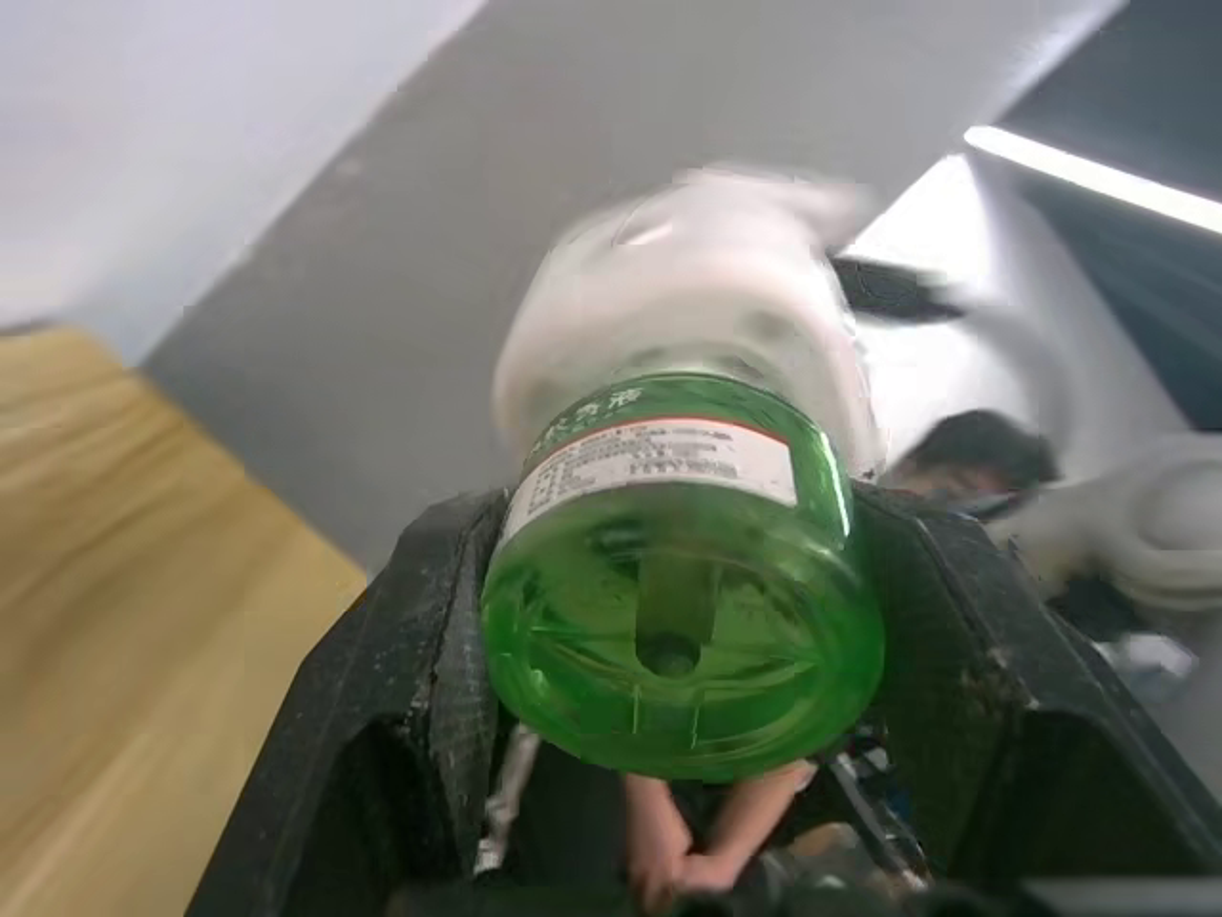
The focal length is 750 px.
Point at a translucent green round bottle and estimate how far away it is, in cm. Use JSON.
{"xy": [684, 629], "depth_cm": 8.0}
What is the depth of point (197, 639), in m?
0.378
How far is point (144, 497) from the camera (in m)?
0.416
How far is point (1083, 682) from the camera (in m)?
0.060
